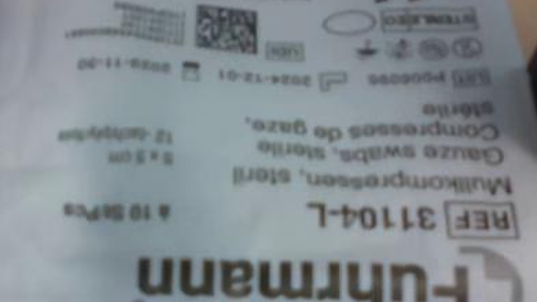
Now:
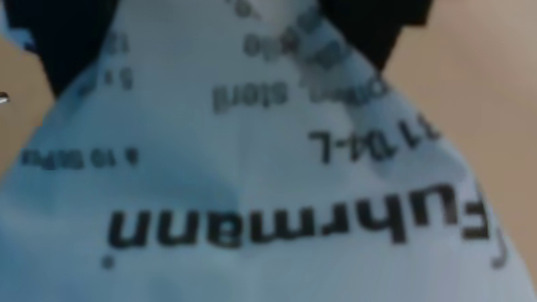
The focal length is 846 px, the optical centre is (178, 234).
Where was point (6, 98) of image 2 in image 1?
out of view
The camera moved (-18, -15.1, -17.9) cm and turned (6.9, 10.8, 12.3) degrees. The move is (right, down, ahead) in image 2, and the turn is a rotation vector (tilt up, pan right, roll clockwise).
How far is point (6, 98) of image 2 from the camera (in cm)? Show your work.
In image 1: out of view, so can't triangulate
Depth ≈ 45.1 cm
